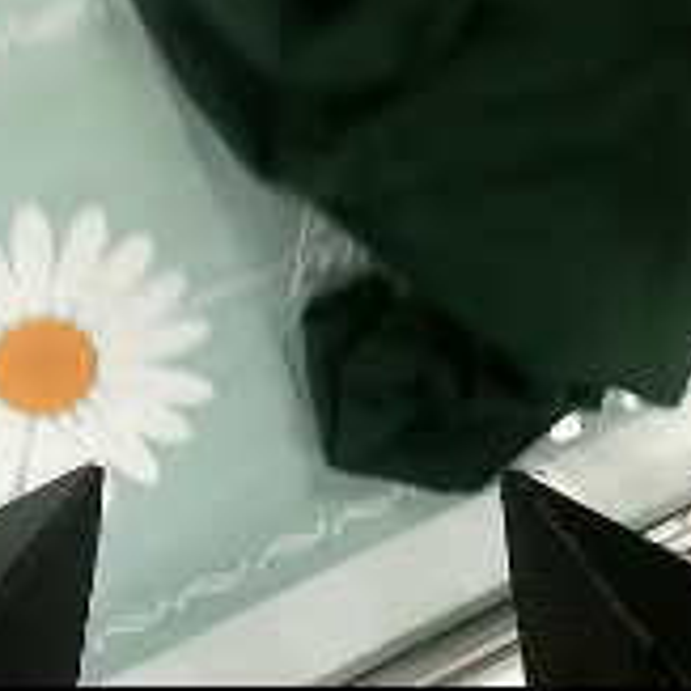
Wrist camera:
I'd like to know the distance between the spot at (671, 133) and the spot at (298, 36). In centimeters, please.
15.6

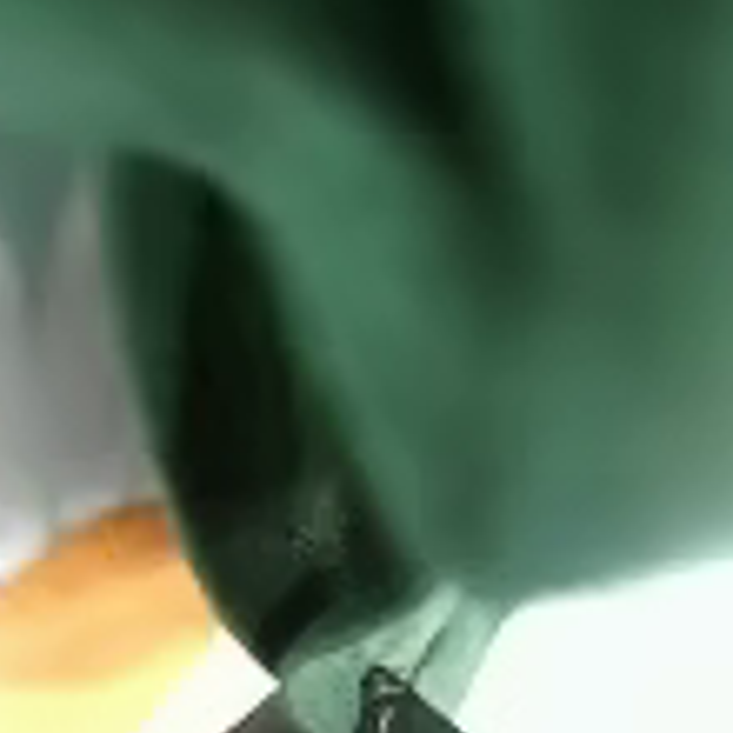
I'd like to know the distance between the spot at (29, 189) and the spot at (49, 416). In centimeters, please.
2.4

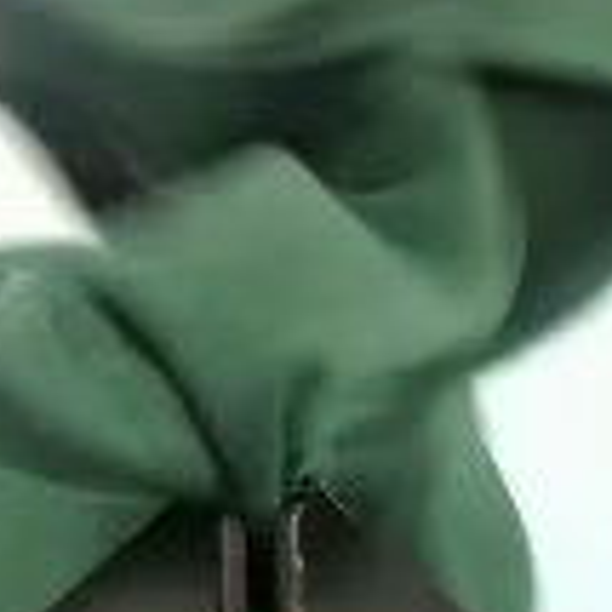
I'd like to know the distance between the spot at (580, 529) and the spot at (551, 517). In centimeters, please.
1.7

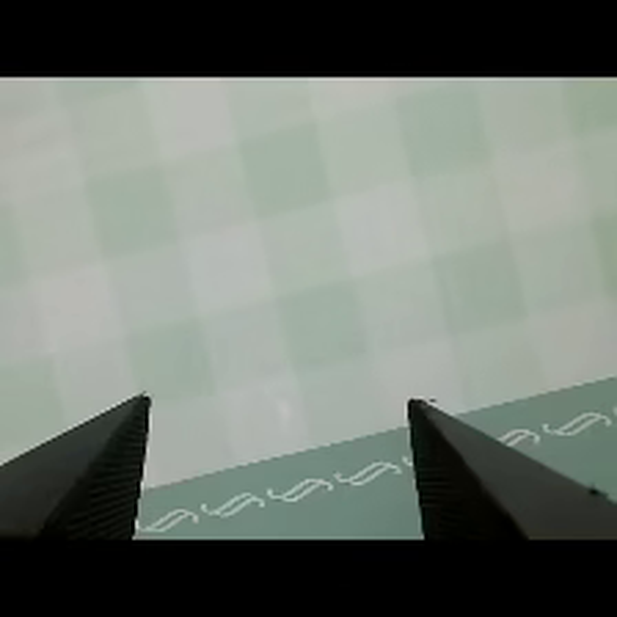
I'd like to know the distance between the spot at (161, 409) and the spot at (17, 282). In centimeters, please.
9.5

